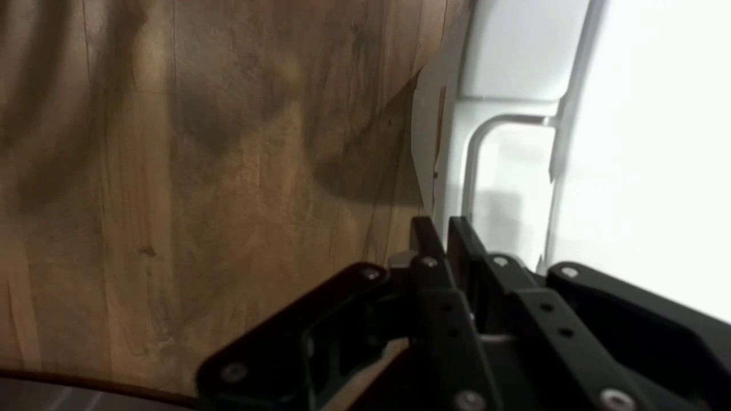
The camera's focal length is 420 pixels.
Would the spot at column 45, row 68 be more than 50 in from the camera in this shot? No
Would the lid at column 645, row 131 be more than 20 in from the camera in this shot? No
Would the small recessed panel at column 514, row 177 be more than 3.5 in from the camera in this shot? Yes
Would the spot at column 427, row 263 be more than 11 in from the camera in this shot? No
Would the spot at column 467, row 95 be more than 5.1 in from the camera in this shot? Yes
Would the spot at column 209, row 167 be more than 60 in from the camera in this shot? No
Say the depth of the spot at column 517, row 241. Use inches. 7.4
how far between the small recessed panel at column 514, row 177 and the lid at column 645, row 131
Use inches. 2.1
